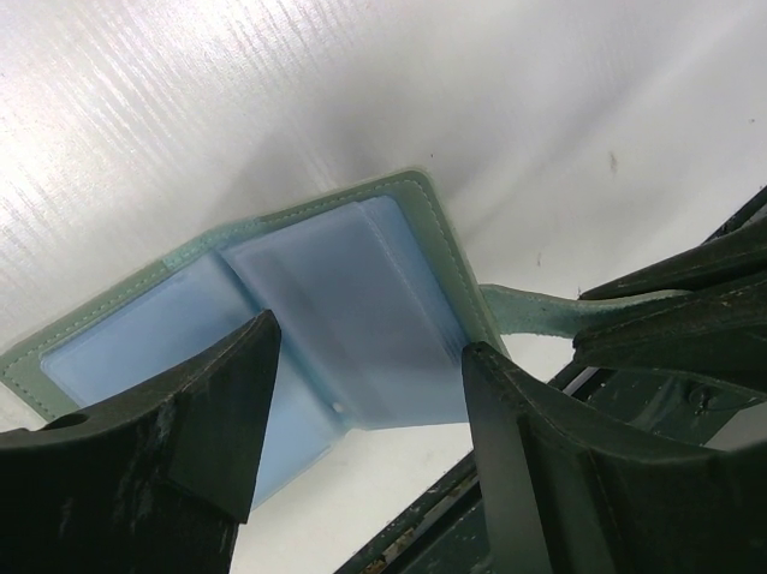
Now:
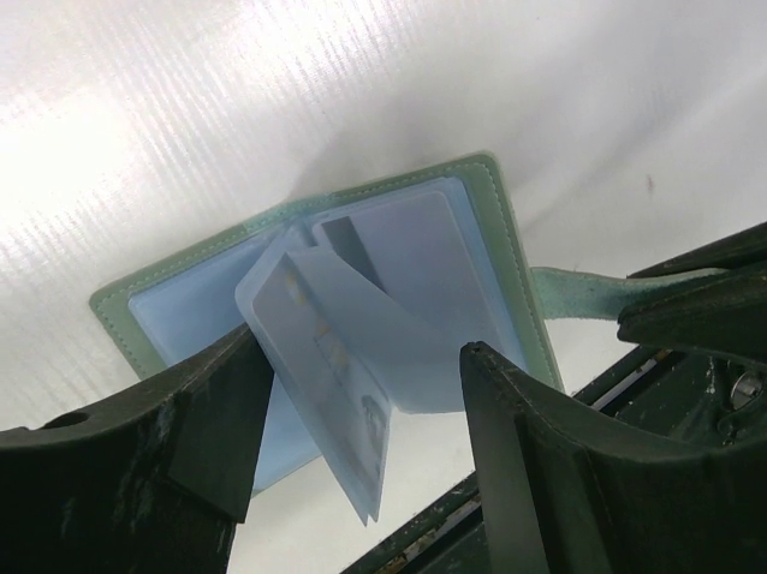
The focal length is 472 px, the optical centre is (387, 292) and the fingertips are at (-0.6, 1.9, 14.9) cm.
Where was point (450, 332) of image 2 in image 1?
[401, 352]
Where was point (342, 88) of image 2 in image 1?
[263, 85]
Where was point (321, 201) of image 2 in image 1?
[247, 226]
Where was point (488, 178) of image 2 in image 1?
[422, 195]
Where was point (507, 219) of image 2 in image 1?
[448, 237]
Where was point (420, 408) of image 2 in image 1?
[378, 424]
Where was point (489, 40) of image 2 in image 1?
[427, 16]
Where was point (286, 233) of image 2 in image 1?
[212, 266]
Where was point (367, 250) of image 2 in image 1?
[298, 280]
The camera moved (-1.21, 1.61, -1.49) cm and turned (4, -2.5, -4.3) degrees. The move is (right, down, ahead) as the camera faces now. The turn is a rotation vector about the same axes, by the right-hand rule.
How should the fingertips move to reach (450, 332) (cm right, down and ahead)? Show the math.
Same point in image 1: (401, 352)
Lens distortion: small
Without the rotation = (401, 352) rotated by (-4, 2.5, 4.3) degrees = (416, 388)
Shift in y = 388 - 332 = 56 px
Pixels from centre = 388 - 292 = 96 px
Depth = (focal length × move down - pixels from centre × move ahead) / shift = (472 × 1.61 - 96 × (-1.49)) / 56 = (759.92 - (-143.04)) / 56 = 902.96 / 56 = 16.1 cm
Right of the camera = (x - centre x) × depth / focal length = (450 - 387) × 16.1 / 472 = 2.1 cm
Down from the camera = (y - centre y) × depth / focal length = (332 - 292) × 16.1 / 472 = 1.4 cm
Offset = (right, down, depth) - fingertips = (2.1, 1.4, 16.1) - (-0.6, 1.9, 14.9) = (2.7, -0.5, 1.2) cm
Would the fingertips close on that exact spot? maybe
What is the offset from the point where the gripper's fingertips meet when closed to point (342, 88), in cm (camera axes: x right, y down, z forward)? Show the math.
Same point in image 1: (263, 85)
Lens distortion: small
Without the rotation = (263, 85) rotated by (-4, 2.5, 4.3) degrees = (302, 117)
Shift in x = 302 - 342 = -40 px
Pixels from centre = 302 - 387 = -85 px
Depth = (focal length × move right - pixels from centre × move ahead) / shift = (472 × (-1.21) - (-85) × (-1.49)) / (-40) = (-571.12 - 126.65) / (-40) = -697.77 / (-40) = 17.4 cm
Right of the camera = (x - centre x) × depth / focal length = (342 - 387) × 17.4 / 472 = -1.7 cm
Down from the camera = (y - centre y) × depth / focal length = (88 - 292) × 17.4 / 472 = -7.5 cm
Offset = (right, down, depth) - fingertips = (-1.7, -7.5, 17.4) - (-0.6, 1.9, 14.9) = (-1.1, -9.4, 2.5) cm
Would the fingertips close on that exact spot? no
